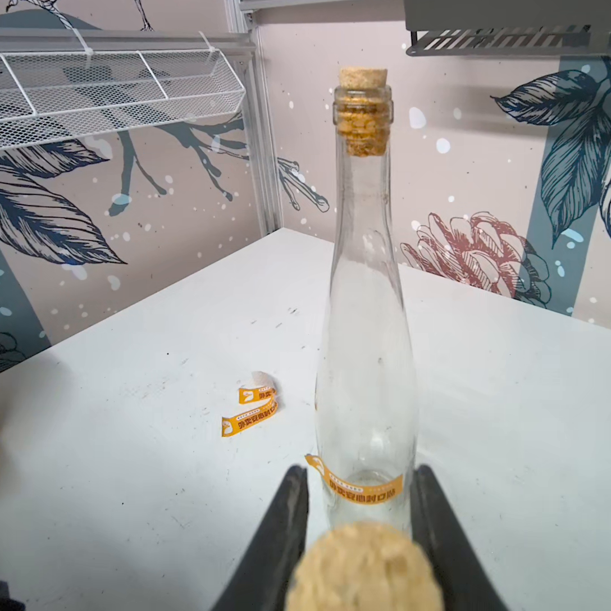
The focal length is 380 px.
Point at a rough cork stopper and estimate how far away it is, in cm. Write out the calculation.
Location: (364, 570)
Edge pixels: (297, 566), (430, 566)
Apparent size = 430 − 297 = 133 px
True size ≈ 2.3 cm
Depth = focal length × true size / apparent size = 380 × 2.3 / 133 = 6.6 cm
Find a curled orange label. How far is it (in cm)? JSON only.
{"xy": [233, 424], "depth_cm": 41.4}
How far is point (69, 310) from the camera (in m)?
0.601
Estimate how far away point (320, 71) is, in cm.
68.5
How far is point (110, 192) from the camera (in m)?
0.612
